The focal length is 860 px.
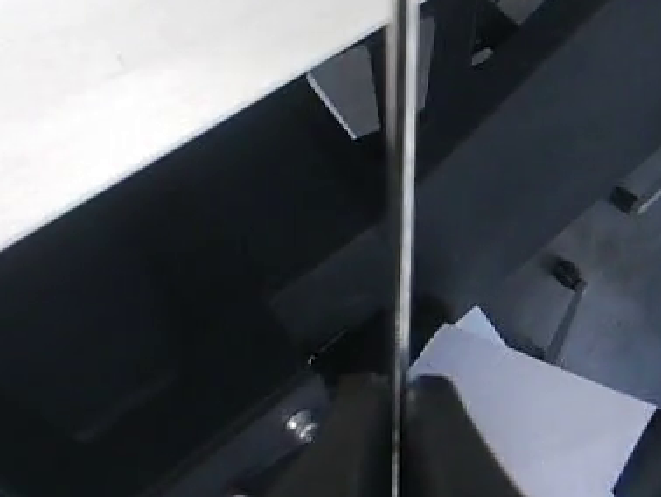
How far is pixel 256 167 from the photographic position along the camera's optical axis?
377mm

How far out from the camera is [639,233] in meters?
2.279

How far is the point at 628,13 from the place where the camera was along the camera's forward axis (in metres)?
0.296

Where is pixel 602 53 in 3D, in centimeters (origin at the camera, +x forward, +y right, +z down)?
(31.0, 10.0, -7.2)

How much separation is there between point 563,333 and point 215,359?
2067 mm

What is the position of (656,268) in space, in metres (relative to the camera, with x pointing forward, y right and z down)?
(2.488, 0.960, 0.060)

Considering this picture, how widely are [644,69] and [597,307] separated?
2.114m

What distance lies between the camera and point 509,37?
33.2 cm

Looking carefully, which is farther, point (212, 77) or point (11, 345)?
point (11, 345)

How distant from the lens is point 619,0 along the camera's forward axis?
29.1cm

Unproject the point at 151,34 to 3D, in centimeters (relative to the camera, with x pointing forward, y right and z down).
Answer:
(17.2, -3.5, -4.2)

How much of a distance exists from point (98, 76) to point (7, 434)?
0.428ft

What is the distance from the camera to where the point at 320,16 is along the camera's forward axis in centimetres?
19.7

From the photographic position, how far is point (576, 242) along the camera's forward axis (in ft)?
6.742

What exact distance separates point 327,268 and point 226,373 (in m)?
0.142

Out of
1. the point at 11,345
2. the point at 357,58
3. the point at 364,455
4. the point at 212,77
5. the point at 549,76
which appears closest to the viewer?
the point at 364,455

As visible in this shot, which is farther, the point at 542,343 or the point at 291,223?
the point at 542,343

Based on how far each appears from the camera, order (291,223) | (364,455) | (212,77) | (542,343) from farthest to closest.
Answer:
(542,343)
(291,223)
(212,77)
(364,455)

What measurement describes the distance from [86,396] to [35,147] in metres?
0.123

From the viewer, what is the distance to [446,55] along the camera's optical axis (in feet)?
1.142

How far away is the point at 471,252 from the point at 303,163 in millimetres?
89

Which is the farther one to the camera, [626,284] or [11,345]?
[626,284]

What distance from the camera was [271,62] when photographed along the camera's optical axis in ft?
0.638
